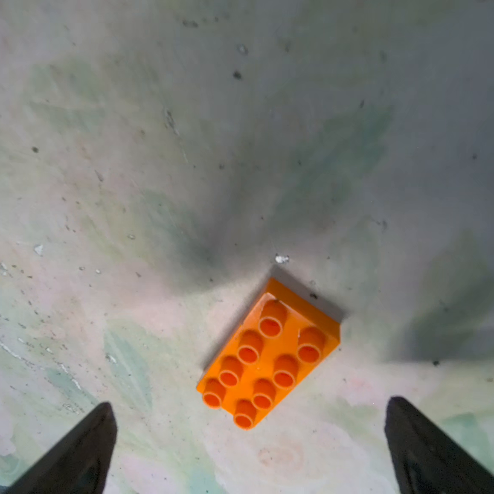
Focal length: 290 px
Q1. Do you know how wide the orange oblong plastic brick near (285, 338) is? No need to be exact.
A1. 29 mm

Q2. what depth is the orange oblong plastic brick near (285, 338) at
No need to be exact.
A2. 105 mm

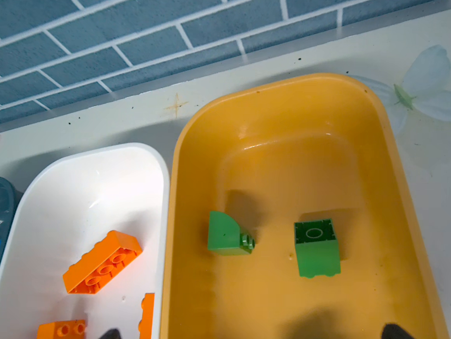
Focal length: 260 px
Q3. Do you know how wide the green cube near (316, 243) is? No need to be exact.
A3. 31 mm

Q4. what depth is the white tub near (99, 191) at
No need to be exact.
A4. 287 mm

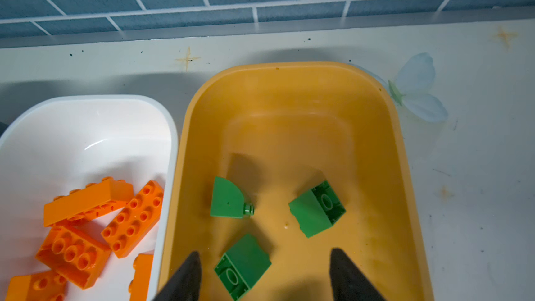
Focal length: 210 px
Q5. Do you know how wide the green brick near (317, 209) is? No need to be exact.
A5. 42 mm

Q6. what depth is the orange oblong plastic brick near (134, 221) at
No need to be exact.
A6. 200 mm

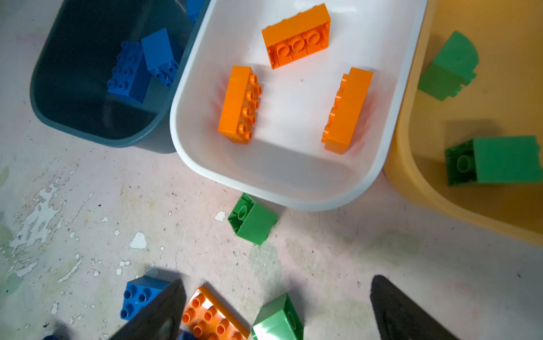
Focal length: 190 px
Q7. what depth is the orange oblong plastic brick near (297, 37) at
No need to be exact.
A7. 186 mm

